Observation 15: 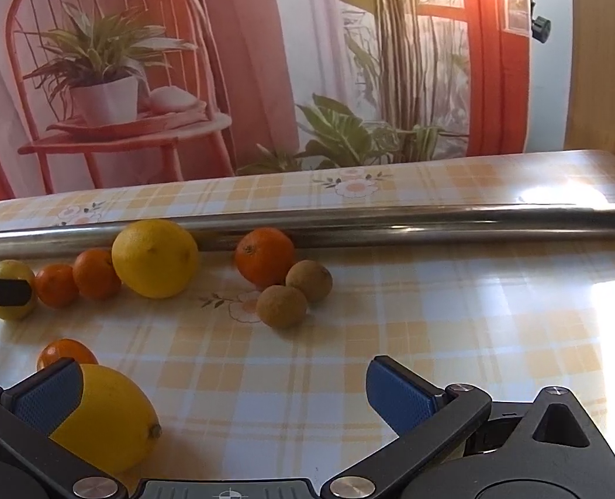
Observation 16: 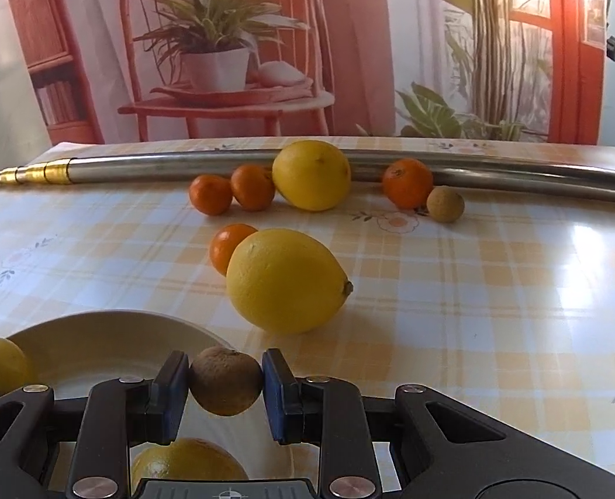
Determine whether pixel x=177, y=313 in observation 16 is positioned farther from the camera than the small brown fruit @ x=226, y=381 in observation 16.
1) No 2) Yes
2) Yes
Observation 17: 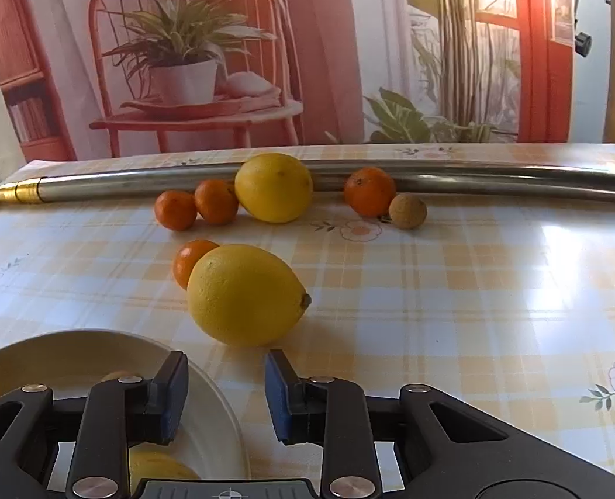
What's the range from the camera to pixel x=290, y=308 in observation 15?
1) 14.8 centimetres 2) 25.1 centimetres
2) 25.1 centimetres
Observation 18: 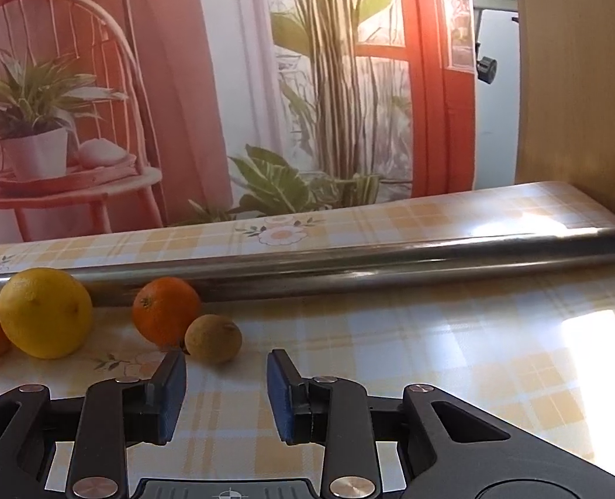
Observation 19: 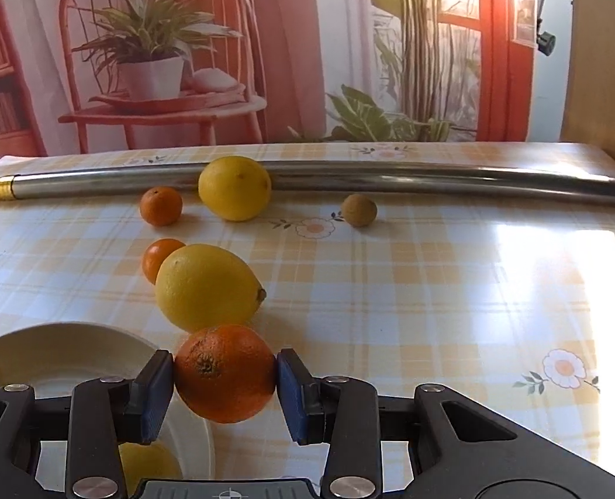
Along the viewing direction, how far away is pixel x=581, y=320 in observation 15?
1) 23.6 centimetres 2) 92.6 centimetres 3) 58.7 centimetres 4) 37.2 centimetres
1) 23.6 centimetres
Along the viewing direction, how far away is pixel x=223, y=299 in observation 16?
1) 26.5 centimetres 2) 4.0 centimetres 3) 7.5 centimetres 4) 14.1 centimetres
1) 26.5 centimetres
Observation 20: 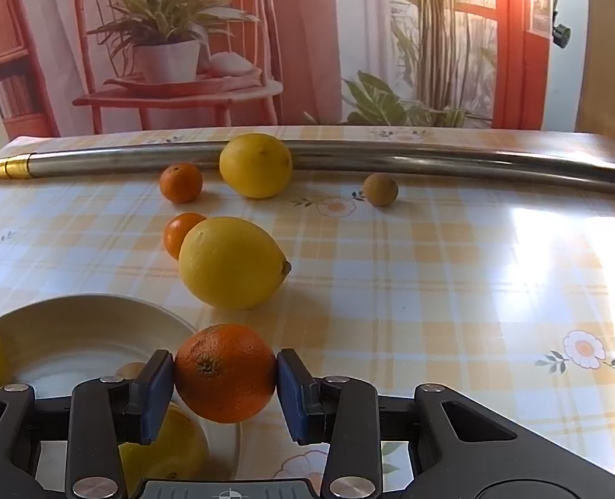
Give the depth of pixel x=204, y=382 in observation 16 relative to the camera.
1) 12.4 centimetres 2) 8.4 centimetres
1) 12.4 centimetres
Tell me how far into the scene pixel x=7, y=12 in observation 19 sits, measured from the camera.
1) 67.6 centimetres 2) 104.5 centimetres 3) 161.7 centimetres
1) 67.6 centimetres
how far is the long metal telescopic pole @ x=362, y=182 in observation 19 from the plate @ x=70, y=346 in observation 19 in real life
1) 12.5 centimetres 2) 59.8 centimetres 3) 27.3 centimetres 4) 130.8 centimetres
3) 27.3 centimetres
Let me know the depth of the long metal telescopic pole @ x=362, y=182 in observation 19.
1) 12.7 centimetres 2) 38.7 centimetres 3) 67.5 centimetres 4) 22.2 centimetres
2) 38.7 centimetres
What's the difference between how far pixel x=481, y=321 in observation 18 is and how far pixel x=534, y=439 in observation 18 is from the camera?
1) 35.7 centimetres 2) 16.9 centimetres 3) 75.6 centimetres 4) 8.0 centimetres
2) 16.9 centimetres
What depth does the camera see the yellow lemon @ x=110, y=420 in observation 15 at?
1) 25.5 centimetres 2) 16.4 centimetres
2) 16.4 centimetres
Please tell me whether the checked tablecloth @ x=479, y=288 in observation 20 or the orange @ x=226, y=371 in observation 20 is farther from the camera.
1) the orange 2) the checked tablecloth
2) the checked tablecloth
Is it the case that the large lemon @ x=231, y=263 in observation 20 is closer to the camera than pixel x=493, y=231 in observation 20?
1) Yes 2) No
1) Yes
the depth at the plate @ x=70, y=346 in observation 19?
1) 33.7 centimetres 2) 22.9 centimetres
2) 22.9 centimetres
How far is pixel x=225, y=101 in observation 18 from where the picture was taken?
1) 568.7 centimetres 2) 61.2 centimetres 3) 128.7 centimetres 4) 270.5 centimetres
2) 61.2 centimetres
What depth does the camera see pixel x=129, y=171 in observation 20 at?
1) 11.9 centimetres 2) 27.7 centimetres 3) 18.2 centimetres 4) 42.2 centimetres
4) 42.2 centimetres
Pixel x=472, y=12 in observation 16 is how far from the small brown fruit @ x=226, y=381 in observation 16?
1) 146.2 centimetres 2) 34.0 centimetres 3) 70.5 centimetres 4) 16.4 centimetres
3) 70.5 centimetres
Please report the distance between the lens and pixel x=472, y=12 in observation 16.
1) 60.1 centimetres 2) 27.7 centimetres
1) 60.1 centimetres
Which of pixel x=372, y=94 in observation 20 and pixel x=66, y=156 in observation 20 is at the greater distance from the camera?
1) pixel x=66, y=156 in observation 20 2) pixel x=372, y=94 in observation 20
2) pixel x=372, y=94 in observation 20
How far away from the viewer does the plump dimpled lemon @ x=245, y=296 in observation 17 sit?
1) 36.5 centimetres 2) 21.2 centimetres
2) 21.2 centimetres
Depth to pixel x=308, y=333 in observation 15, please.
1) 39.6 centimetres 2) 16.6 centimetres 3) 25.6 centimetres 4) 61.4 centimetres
3) 25.6 centimetres
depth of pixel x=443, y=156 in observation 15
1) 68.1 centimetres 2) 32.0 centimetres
1) 68.1 centimetres
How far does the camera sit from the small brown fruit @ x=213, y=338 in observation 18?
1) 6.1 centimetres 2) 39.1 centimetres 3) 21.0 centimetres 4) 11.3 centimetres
3) 21.0 centimetres
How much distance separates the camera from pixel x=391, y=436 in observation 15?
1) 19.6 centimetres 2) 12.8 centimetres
1) 19.6 centimetres
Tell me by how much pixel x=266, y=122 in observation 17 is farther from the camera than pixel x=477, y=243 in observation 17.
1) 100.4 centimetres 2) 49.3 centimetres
2) 49.3 centimetres
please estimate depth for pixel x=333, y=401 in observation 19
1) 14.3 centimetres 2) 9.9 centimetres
2) 9.9 centimetres
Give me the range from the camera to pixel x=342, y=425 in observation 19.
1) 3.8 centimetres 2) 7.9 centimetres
2) 7.9 centimetres
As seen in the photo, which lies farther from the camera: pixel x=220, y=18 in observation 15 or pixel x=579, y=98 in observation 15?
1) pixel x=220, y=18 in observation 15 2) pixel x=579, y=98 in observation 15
1) pixel x=220, y=18 in observation 15
